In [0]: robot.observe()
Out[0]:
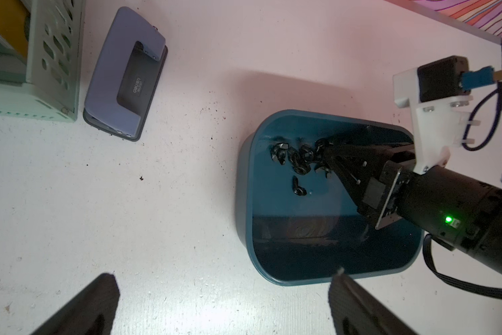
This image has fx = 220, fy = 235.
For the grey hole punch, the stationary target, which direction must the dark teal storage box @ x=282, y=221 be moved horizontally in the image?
Left
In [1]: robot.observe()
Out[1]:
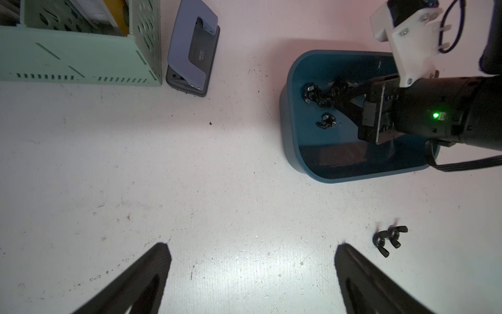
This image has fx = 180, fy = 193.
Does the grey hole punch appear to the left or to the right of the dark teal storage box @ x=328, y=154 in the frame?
Left
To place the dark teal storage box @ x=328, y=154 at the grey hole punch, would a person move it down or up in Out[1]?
Up
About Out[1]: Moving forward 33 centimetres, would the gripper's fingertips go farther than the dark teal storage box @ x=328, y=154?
Yes
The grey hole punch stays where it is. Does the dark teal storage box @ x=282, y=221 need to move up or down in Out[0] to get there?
Up
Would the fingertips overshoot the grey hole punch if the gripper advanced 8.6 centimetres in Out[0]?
No
